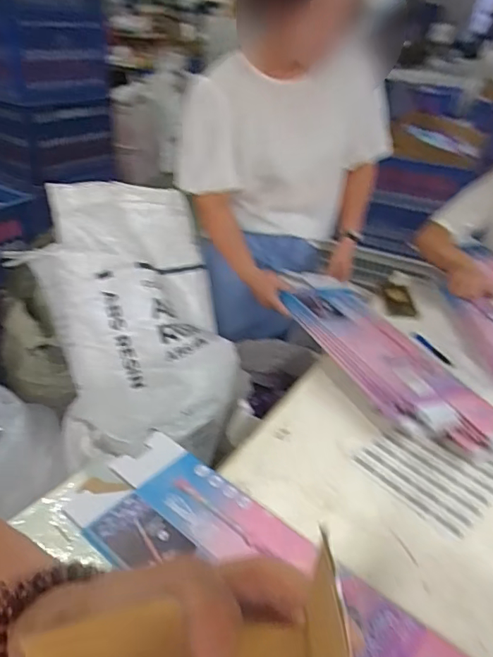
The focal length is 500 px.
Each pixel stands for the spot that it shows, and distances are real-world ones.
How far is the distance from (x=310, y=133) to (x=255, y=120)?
0.142 metres

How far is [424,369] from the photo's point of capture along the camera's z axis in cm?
102.1

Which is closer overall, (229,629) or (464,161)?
(229,629)

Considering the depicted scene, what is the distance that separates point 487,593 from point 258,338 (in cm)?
91.6

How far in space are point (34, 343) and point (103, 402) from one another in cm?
34.1

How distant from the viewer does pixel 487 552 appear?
27.62 inches

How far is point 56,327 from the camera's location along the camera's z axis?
1037mm

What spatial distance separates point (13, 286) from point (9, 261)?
18.49 inches

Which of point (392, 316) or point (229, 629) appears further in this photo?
point (392, 316)

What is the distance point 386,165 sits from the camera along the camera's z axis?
2.447 meters

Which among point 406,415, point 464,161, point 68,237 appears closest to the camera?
point 406,415

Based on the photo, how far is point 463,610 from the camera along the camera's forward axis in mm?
616

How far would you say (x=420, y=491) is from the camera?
0.785 meters

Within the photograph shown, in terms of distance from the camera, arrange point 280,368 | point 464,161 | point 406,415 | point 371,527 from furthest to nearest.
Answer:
point 464,161
point 280,368
point 406,415
point 371,527

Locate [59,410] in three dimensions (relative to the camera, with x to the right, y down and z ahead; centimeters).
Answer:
(-53.8, 23.7, 138.9)

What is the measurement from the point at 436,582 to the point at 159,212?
0.874m

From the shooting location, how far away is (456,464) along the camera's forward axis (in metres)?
0.834

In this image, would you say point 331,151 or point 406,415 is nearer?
point 406,415

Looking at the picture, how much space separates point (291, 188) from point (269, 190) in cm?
5.7

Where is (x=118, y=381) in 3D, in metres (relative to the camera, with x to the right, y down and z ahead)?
(-0.269, 0.111, 1.023)

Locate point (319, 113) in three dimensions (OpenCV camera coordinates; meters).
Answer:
(0.166, -0.495, 1.195)

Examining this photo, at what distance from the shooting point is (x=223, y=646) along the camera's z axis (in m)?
0.145

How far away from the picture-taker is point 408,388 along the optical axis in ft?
3.045
